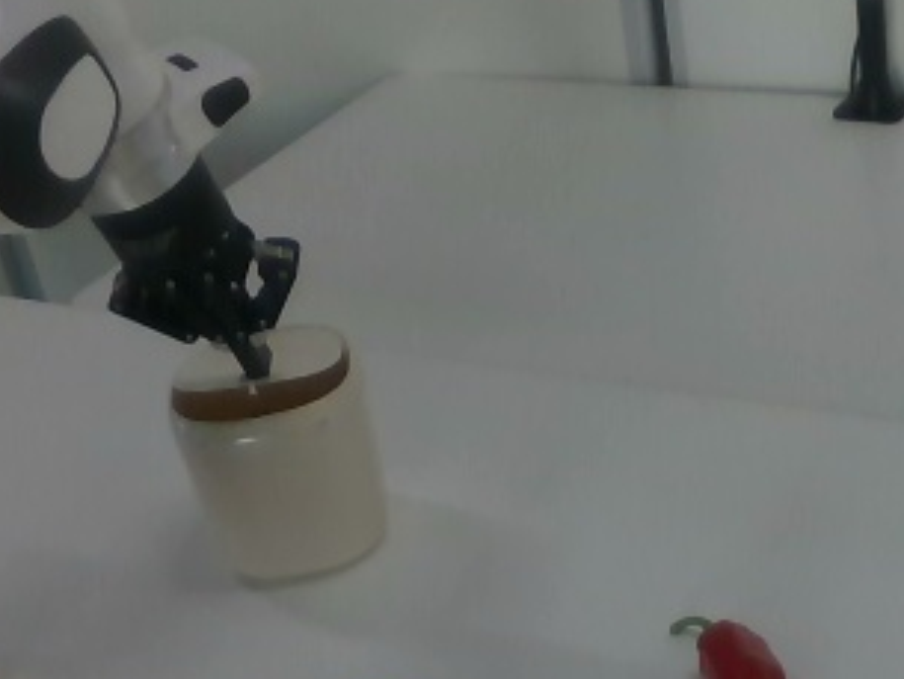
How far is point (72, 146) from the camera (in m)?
0.920
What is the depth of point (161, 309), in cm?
114.7
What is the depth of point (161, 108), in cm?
101.3
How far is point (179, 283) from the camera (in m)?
1.113
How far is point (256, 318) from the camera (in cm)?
114.6
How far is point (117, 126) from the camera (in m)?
0.992
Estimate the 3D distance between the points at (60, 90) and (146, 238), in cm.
15.9
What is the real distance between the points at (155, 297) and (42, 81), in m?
0.262
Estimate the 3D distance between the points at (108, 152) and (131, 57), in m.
0.054
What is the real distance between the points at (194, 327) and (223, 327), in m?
0.019
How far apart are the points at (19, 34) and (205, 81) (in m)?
0.141
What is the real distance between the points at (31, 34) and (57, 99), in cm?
3.9
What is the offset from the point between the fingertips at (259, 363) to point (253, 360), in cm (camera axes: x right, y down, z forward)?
0.0, -0.1, -1.9
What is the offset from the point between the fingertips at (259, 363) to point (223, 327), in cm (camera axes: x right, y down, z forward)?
-1.4, -2.0, -4.2
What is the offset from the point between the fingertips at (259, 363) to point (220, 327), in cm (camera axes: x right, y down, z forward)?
-1.6, -2.0, -4.5
